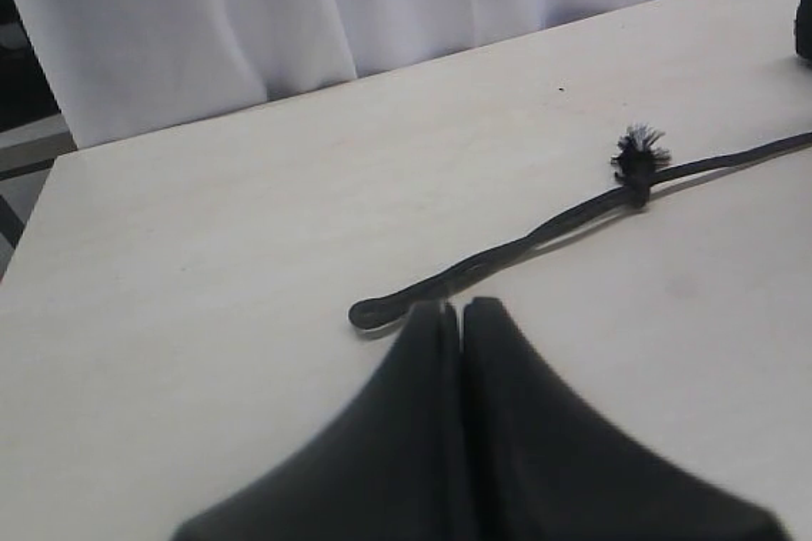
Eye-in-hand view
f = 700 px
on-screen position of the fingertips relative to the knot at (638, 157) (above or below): below
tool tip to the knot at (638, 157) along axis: 33 cm
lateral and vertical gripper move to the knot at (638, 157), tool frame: right by 12 cm, down by 6 cm
